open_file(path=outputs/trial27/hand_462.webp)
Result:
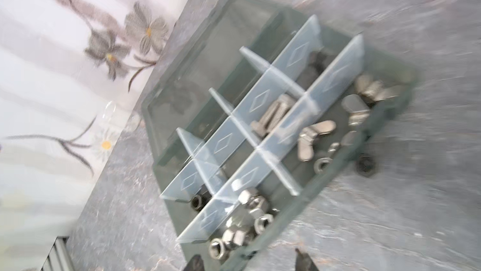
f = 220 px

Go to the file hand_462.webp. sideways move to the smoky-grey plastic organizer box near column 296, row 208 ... 0.050 m to the right
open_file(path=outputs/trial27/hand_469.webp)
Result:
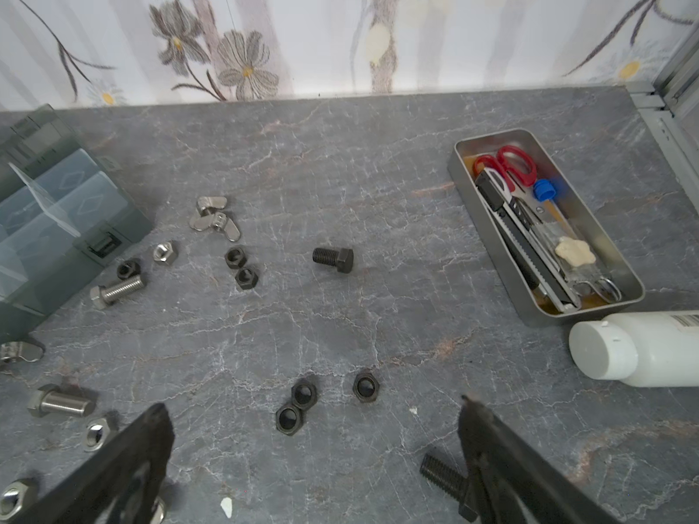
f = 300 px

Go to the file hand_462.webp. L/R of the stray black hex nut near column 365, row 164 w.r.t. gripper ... right
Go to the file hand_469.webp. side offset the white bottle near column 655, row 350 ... 0.238 m to the right
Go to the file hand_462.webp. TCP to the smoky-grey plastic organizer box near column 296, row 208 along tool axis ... 0.104 m
